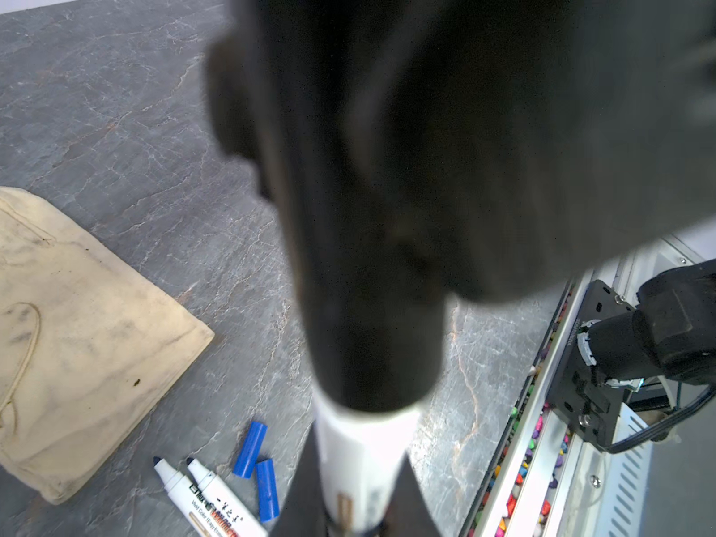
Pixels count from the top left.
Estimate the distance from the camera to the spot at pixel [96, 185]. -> 283 millimetres.
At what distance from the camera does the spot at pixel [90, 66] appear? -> 339 millimetres.
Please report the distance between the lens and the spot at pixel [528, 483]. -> 284 millimetres.
